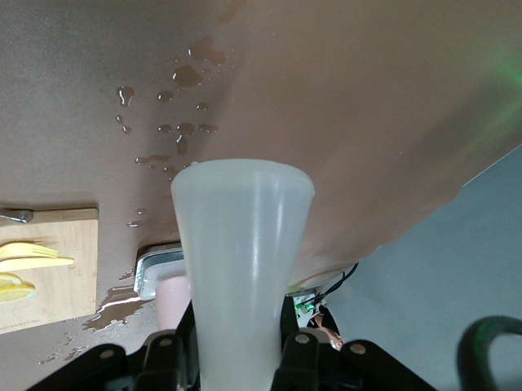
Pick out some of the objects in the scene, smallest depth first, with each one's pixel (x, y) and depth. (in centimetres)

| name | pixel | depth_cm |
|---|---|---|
| metal utensil handle | [22, 216] | 31.6 |
| yellow plastic fork | [15, 249] | 33.6 |
| yellow plastic knife | [22, 263] | 36.3 |
| lemon slice | [6, 279] | 38.0 |
| wooden cutting board | [63, 292] | 47.0 |

